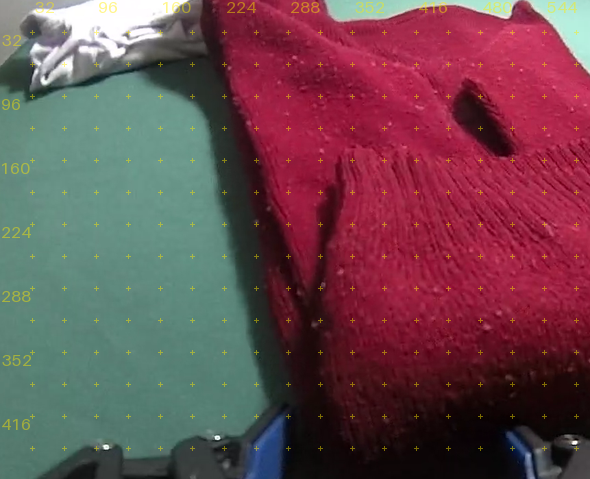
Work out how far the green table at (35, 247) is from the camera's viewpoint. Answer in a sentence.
The green table at (35, 247) is at a depth of 243 mm.
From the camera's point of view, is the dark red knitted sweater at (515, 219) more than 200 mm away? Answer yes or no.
No
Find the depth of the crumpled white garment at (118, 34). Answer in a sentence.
The distance from the camera to the crumpled white garment at (118, 34) comes out to 392 mm.
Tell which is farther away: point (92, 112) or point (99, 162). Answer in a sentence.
Between point (92, 112) and point (99, 162), the more distant from the lens is point (92, 112).
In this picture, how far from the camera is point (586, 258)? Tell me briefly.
In camera coordinates, point (586, 258) has a depth of 139 mm.
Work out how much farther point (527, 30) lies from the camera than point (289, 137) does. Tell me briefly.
The range offset of point (527, 30) beyond point (289, 137) is 124 mm.
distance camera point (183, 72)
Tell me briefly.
The image puts point (183, 72) at a depth of 388 mm.
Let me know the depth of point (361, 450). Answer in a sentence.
From the viewpoint of this photo, point (361, 450) is 108 mm away.
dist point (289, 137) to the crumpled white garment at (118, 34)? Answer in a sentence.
From point (289, 137) to the crumpled white garment at (118, 34) it is 247 mm.
